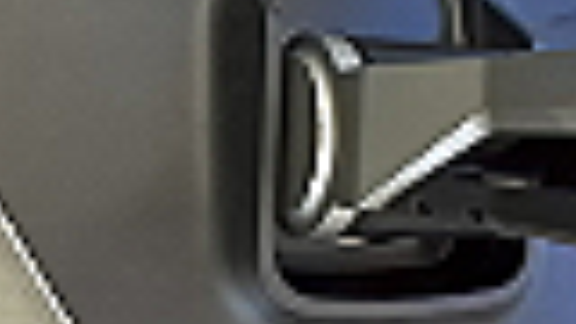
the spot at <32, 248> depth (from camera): 37.3 centimeters
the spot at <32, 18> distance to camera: 38.4 centimeters
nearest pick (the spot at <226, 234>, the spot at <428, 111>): the spot at <428, 111>
